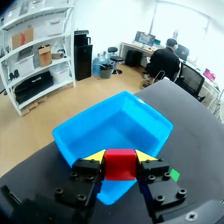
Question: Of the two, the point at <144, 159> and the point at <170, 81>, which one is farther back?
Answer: the point at <170, 81>

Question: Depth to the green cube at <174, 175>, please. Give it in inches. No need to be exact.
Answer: 6 inches

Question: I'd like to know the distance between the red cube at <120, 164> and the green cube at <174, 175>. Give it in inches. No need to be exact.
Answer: 7 inches

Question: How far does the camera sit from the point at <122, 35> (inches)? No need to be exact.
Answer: 76 inches

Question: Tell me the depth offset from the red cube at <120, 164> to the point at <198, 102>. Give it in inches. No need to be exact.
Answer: 15 inches

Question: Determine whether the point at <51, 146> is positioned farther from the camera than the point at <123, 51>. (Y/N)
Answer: N

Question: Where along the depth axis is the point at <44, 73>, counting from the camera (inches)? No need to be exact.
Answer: 51 inches

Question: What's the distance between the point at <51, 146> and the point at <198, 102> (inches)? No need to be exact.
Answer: 31 inches

